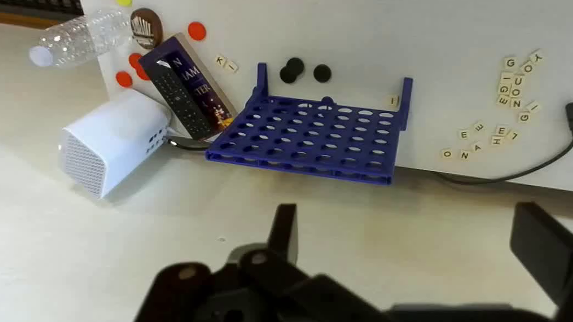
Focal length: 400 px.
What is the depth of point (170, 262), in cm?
63.0
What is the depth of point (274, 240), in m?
0.129
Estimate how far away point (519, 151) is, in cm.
73.8
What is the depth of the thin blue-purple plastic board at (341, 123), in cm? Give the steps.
Physical size ≈ 25.8 cm
Endpoints: (243, 110), (399, 132)
Size in the image = sqrt((399 - 243)^2 + (132 - 110)^2) = 158 px
Depth = focal length * physical size / size in the image = 400 * 25.8 / 158 = 65.3 cm
